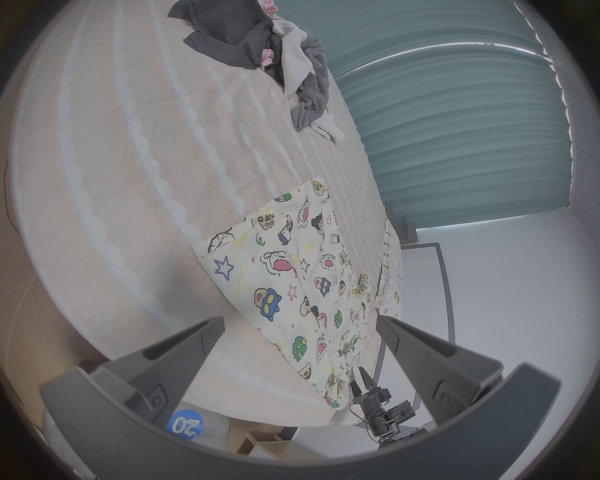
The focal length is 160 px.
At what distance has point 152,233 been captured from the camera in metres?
0.122

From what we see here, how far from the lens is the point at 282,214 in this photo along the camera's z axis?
0.263 m

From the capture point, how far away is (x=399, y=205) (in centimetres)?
152.4

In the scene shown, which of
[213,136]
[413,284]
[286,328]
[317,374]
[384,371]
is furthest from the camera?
[413,284]

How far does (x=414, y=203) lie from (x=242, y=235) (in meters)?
1.805

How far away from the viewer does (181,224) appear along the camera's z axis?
146 millimetres

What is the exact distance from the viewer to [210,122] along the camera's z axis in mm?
176

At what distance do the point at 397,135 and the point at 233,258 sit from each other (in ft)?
5.190

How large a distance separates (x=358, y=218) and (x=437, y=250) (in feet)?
3.897

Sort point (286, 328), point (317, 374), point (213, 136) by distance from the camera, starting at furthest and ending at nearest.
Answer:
point (317, 374), point (286, 328), point (213, 136)

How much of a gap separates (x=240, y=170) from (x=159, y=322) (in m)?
0.209

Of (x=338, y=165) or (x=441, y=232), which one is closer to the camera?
(x=338, y=165)

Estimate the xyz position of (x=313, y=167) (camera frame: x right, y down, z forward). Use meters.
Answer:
(0.037, -0.179, 0.378)

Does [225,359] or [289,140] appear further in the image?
[289,140]

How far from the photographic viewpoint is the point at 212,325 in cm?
7.9

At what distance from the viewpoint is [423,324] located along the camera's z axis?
819mm

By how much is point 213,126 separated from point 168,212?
0.138 metres

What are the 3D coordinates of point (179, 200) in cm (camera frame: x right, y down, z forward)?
(-12.6, -4.2, 14.5)

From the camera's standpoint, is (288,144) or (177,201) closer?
(177,201)

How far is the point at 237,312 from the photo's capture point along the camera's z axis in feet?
0.604

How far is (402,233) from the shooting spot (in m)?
1.493

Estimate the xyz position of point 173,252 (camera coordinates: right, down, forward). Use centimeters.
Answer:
(-12.4, 1.2, 13.7)

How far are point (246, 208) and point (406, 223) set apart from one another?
1.823 metres
